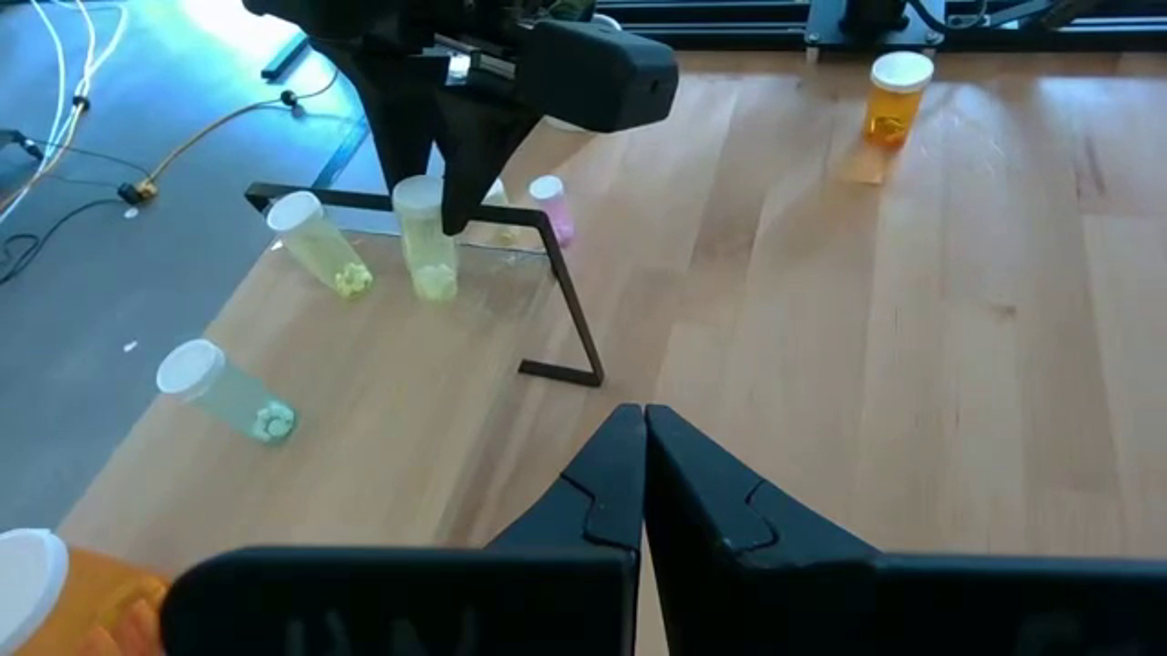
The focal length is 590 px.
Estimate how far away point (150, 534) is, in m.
0.28
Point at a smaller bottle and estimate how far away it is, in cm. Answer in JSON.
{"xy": [201, 376], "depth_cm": 24.7}
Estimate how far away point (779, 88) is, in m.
0.60
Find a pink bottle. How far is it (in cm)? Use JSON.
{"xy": [544, 190], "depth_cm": 48.7}
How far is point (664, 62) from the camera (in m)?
0.21
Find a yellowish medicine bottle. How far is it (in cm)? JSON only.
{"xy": [901, 70], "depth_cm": 47.5}
